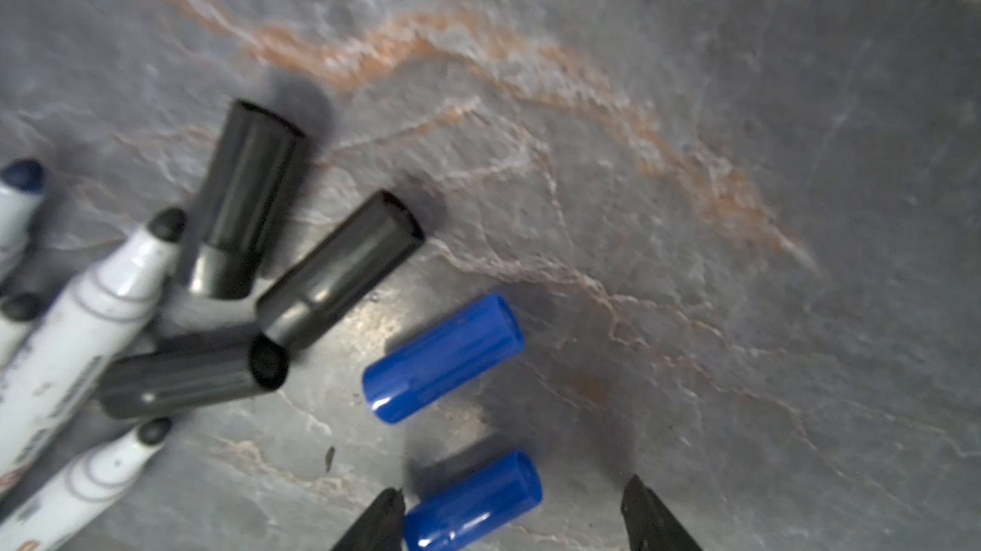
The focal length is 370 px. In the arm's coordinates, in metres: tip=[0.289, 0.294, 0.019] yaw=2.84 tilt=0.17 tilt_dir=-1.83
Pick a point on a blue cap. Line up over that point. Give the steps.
Blue cap: pixel (485, 501)
Spot straight below the gripper: (511, 509)
Offset right in the picture ≈ -0.006 m
Offset up in the picture ≈ 0.003 m
Picture right, in the arm's axes = (cos(yaw), sin(yaw)) = (cos(2.84), sin(2.84)) = (-0.955, 0.297)
Picture up, in the arm's axes = (-sin(yaw), cos(yaw)) = (-0.297, -0.955)
Move = offset right * picture right + offset up * picture up = -0.006 * (-0.955, 0.297) + 0.003 * (-0.297, -0.955) = (0.005, -0.005) m
New position = tip + move = (0.289, 0.294) + (0.005, -0.005) = (0.294, 0.289) m
Distance to move = sqrt(0.005^2 + (-0.005)^2) = 0.007 m
Lined up to begin with (within 0.02 m)? 0.007 < 0.02, so yes
